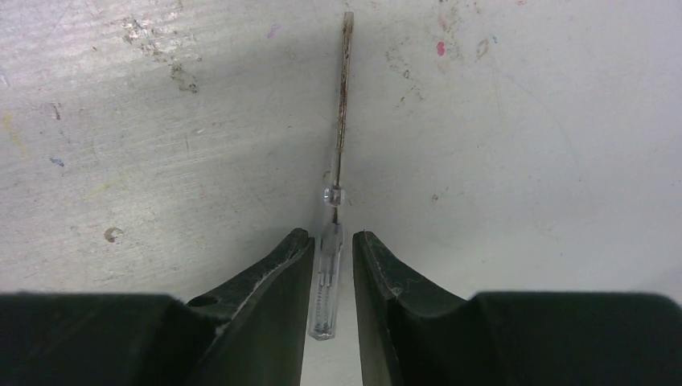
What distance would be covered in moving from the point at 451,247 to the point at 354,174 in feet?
0.227

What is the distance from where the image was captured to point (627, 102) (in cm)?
18.3

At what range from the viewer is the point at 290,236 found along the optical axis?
128 millimetres

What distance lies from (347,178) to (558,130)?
0.373ft

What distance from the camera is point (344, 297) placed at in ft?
0.564

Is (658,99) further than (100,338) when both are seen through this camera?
Yes

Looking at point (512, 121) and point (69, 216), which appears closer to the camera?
point (69, 216)

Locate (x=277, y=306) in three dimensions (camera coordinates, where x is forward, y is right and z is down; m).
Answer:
(0.071, -0.012, 0.023)

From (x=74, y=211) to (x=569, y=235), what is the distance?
0.802ft

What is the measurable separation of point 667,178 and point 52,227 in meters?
0.318

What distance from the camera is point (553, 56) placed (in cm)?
16.1

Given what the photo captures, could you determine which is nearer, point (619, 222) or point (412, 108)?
point (412, 108)

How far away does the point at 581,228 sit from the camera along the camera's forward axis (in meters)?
0.204

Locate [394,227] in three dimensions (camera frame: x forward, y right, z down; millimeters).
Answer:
(166, 27, 17)

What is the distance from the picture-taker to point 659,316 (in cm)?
3.2

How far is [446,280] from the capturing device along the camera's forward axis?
0.186 m

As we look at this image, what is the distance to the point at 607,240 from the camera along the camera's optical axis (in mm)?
214

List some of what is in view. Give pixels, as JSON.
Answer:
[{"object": "clear-handled screwdriver", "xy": [337, 161]}]
